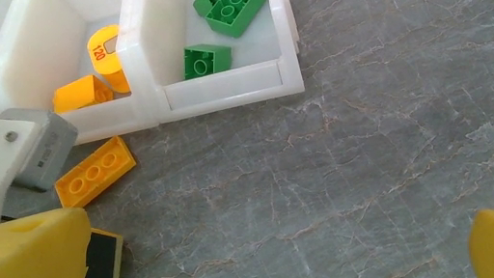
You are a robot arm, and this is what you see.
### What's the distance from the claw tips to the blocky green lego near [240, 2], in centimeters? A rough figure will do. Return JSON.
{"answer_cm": 29}

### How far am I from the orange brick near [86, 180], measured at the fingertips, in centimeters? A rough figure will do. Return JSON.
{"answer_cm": 27}

